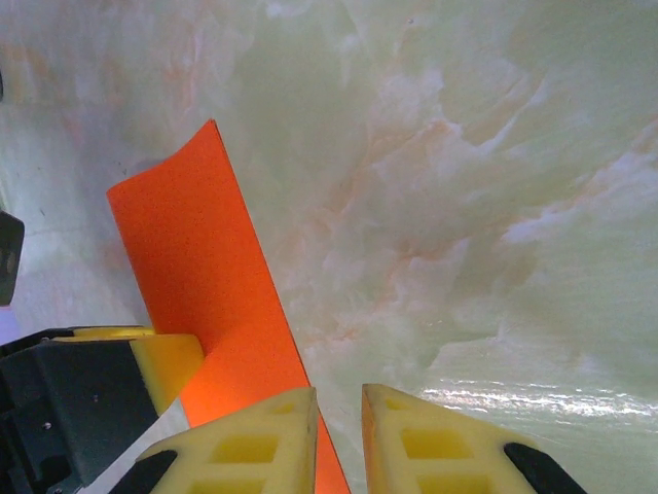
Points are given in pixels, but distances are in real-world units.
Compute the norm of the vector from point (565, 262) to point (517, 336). 1 inch
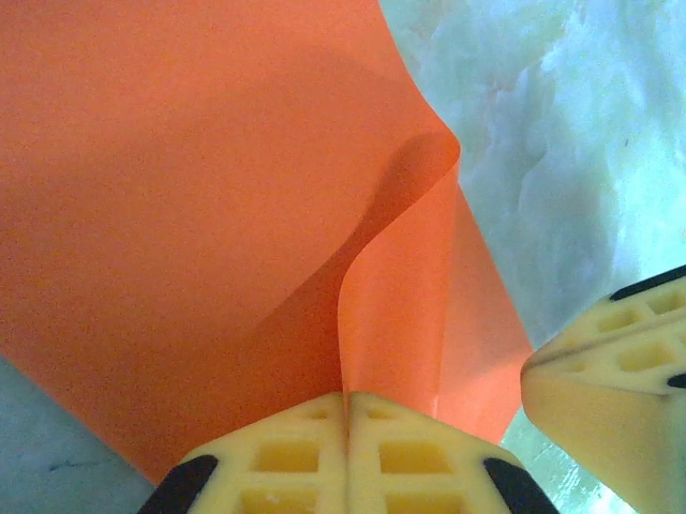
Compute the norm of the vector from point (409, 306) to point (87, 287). 3 inches
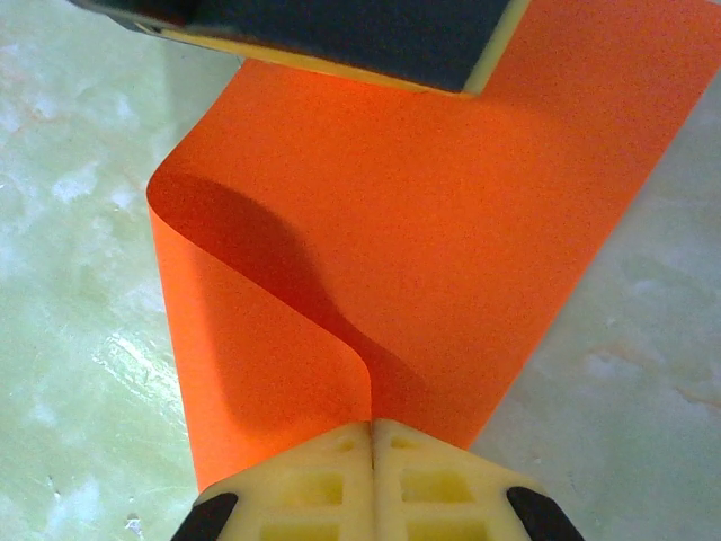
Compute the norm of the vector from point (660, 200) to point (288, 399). 4 inches
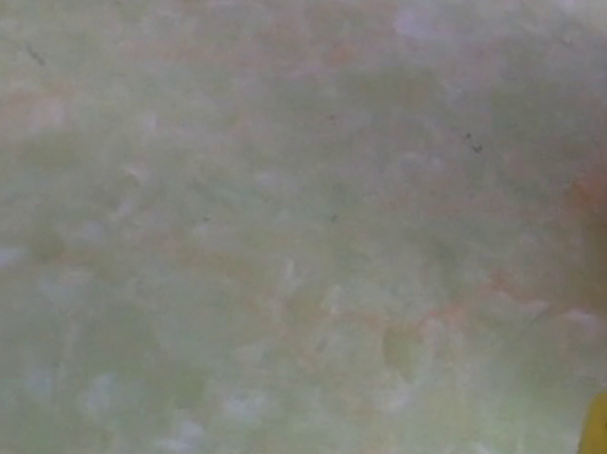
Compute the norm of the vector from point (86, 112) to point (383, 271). 5 inches
